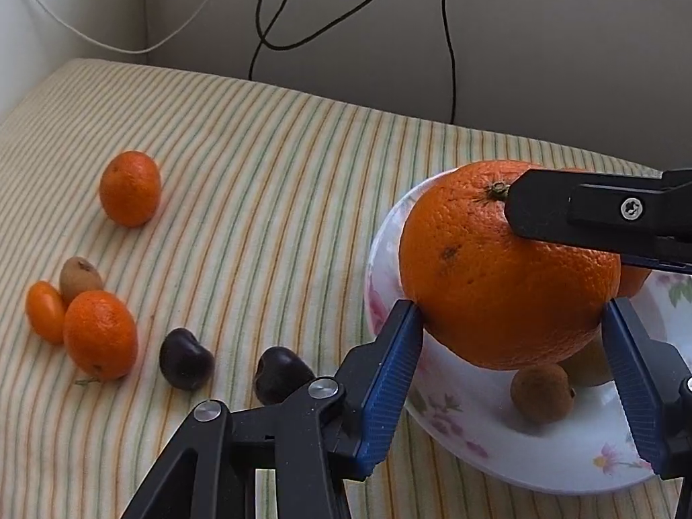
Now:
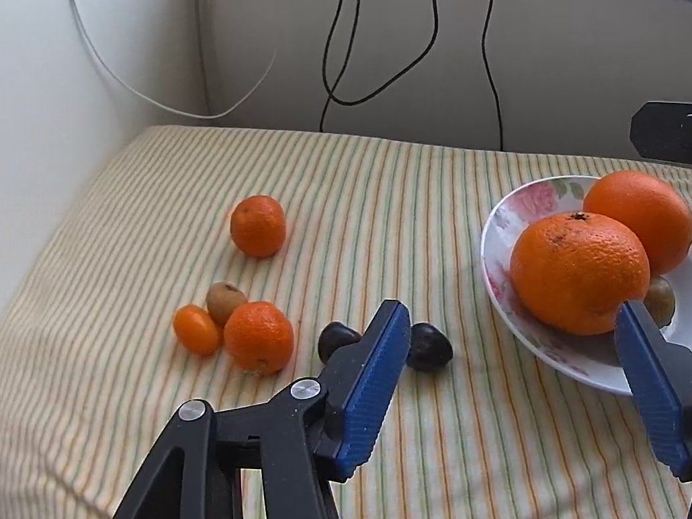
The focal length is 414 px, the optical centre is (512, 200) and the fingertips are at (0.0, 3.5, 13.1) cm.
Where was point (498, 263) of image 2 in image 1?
[391, 274]
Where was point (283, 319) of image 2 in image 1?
[123, 318]
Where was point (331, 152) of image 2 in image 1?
[240, 103]
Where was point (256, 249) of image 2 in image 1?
[123, 217]
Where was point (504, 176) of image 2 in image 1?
[436, 153]
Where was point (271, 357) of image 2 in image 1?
[106, 364]
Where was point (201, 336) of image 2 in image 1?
[48, 324]
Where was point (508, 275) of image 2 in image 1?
[399, 294]
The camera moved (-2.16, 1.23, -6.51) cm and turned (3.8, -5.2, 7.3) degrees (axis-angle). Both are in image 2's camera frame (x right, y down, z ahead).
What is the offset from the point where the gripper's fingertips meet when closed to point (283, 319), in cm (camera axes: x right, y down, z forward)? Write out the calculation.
Same point in image 1: (123, 318)
Lens distortion: too large to triangulate
Depth by eye ≈ 17.4 cm
Right of the camera ≈ -11.2 cm
Down from the camera ≈ 5.8 cm
From the fingertips = (right, down, depth) - fingertips = (-11.2, 5.8, 17.4) - (0.0, 3.5, 13.1) = (-11.2, 2.3, 4.3) cm
If I closed now, would that point be between the fingertips? no
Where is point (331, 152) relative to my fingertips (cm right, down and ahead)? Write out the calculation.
Same point in image 1: (240, 103)
Lens distortion: too large to triangulate
Depth by eye ≈ 32.1 cm
Right of the camera ≈ -15.1 cm
Down from the camera ≈ -4.0 cm
From the fingertips = (right, down, depth) - fingertips = (-15.1, -4.0, 32.1) - (0.0, 3.5, 13.1) = (-15.1, -7.5, 19.0) cm
If I closed now, would that point be between the fingertips? no
